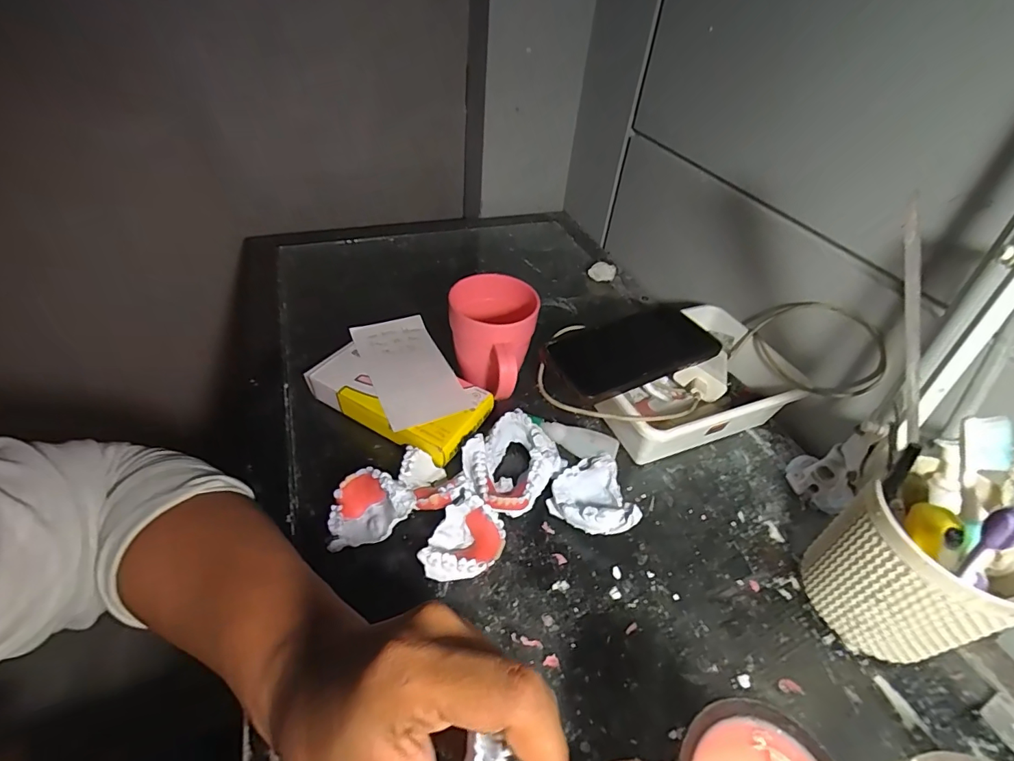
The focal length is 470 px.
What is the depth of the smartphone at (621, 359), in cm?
44.1
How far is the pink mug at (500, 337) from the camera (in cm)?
44.6
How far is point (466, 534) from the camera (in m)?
0.328
